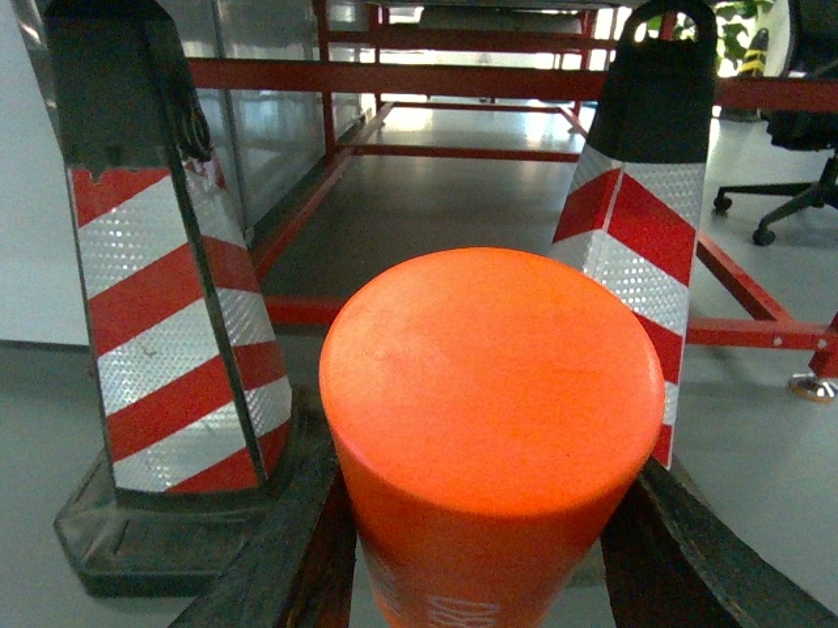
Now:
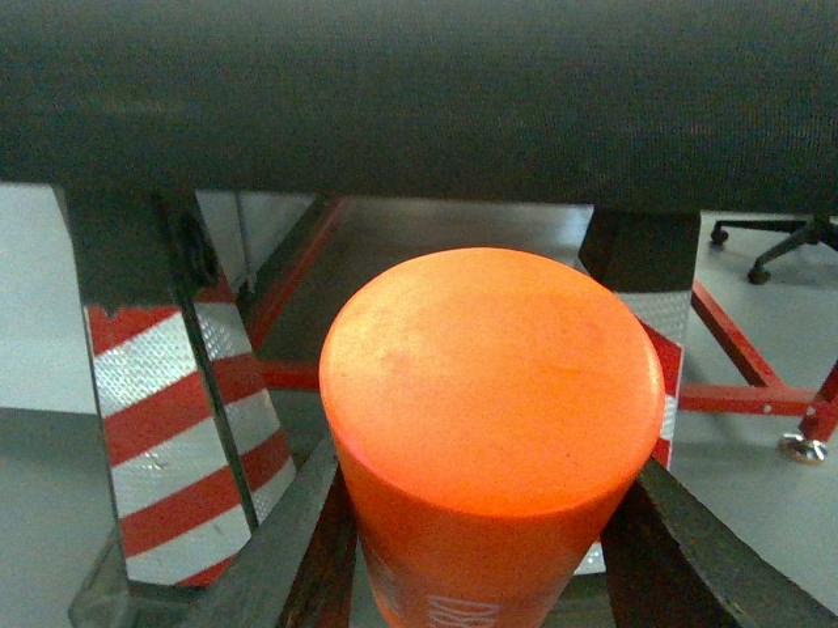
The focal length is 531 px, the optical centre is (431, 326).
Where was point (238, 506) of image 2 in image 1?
[231, 404]
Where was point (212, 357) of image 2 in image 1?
[204, 233]
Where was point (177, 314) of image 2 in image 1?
[167, 178]
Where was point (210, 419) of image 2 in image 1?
[201, 301]
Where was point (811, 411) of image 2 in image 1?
[822, 344]
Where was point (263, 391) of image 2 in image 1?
[259, 295]
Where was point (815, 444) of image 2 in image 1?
[825, 382]
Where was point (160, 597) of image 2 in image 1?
[149, 506]
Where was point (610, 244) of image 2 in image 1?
[622, 108]
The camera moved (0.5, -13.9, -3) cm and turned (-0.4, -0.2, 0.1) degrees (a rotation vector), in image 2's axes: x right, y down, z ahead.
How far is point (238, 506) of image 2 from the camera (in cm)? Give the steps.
Match in image 1: (231, 404)
Lens distortion: small
Without the rotation = (231, 404) rotated by (0.4, 0.2, -0.1) degrees = (233, 400)
Disparity in y = 400 - 506 = -106 px
Pixels from centre = 400 - 326 = 74 px
Depth = (focal length · move down - pixels from centre · move ahead) / disparity = (531 · (-13.9) - 74 · (-3)) / (-106) = (-7380.9 - (-222)) / (-106) = -7158.9 / (-106) = 67.5 cm
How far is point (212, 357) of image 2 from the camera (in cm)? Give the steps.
Match in image 1: (204, 233)
Lens distortion: small
Without the rotation = (204, 233) rotated by (0.4, 0.2, -0.1) degrees = (206, 230)
Disparity in y = 230 - 357 = -127 px
Pixels from centre = 230 - 326 = -96 px
Depth = (focal length · move down - pixels from centre · move ahead) / disparity = (531 · (-13.9) - (-96) · (-3)) / (-127) = (-7380.9 - 288) / (-127) = -7668.9 / (-127) = 60.4 cm
